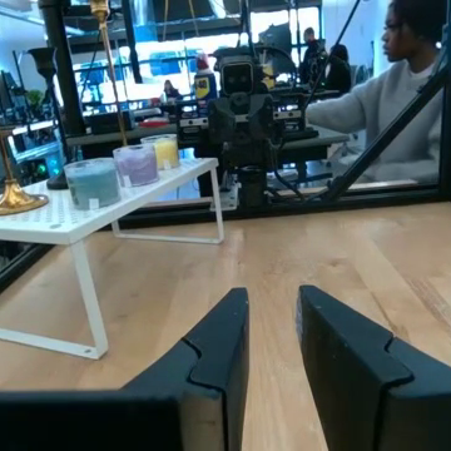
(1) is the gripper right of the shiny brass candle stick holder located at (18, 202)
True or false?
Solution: true
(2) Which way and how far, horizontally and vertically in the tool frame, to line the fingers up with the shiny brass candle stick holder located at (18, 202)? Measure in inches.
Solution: left by 9.4 inches, then down by 2.5 inches
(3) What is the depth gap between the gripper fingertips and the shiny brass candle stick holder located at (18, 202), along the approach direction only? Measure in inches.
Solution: 12.5 inches
